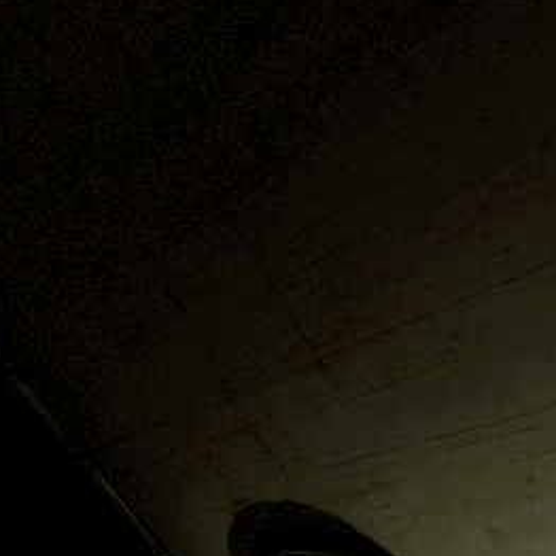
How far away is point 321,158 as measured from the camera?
214 cm

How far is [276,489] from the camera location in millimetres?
2692

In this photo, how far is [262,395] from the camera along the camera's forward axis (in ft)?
8.37

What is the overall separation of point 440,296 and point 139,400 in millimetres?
1375

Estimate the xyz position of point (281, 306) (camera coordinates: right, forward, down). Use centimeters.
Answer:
(0, 237, 12)

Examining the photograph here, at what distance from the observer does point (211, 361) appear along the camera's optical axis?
2604mm

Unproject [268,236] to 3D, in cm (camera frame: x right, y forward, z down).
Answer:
(-5, 230, -11)

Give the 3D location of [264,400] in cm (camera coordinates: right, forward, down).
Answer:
(-6, 256, 47)

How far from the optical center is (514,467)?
2.21 metres

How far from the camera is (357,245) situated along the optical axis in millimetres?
2181

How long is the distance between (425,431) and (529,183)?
830 millimetres

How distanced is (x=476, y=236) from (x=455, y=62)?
0.44m

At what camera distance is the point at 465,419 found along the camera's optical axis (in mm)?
2224

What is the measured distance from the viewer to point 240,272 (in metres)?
2.40

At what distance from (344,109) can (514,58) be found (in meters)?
0.42

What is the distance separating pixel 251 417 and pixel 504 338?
97cm

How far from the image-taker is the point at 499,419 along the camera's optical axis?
2173 mm
